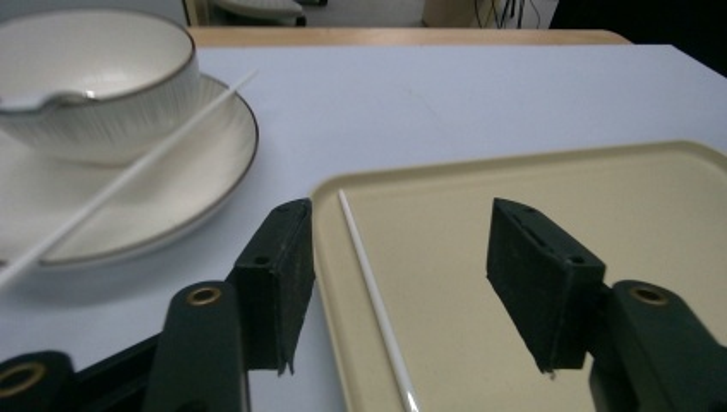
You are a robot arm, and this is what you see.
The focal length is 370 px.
Which sits in front relative to the camera, the spoon handle at (26, 102) or point (312, 66)? Answer: the spoon handle at (26, 102)
is point (304, 210) nearer to camera compared to point (678, 112)
Return a boolean. Answer: true
Can you estimate how far the spoon handle at (26, 102) is from point (244, 205) in millimeters? Answer: ~116 millimetres
Range to point (537, 162) in millimeters? Answer: ~299 millimetres
